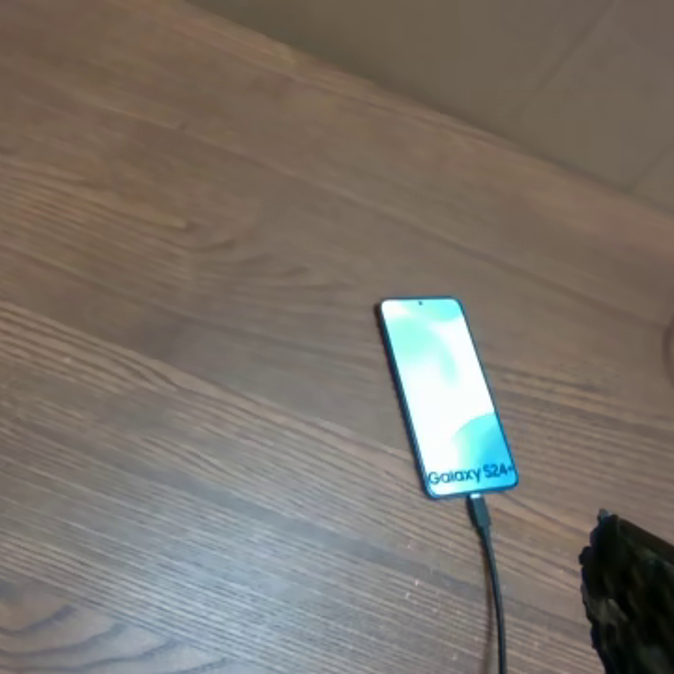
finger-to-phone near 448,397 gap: 38.9 centimeters.
